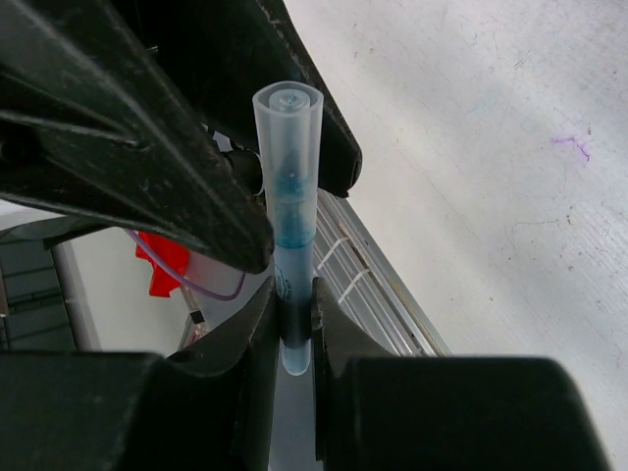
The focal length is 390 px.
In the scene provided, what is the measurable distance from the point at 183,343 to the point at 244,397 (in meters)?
0.985

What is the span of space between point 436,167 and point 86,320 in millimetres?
2188

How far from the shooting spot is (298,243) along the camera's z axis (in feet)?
0.322

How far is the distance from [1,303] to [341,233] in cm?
162.4

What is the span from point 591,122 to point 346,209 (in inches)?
9.56

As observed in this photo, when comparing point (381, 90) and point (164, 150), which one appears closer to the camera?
point (164, 150)

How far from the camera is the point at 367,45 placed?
0.364 meters

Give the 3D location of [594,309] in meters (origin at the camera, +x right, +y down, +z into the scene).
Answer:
(0.188, 0.046, 0.255)

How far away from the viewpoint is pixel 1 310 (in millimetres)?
1478

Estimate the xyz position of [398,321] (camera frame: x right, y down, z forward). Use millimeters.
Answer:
(89, 85, 406)

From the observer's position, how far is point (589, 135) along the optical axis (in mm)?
239

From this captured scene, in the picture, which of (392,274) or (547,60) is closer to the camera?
(547,60)

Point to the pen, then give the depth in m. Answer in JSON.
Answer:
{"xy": [292, 295], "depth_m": 0.116}

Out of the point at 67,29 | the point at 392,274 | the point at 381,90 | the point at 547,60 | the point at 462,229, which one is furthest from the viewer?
the point at 392,274

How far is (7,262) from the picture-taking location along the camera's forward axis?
6.973 ft

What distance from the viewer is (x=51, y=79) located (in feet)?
0.243

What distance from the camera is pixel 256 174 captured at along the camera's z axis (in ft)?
1.691

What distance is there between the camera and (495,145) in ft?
0.942
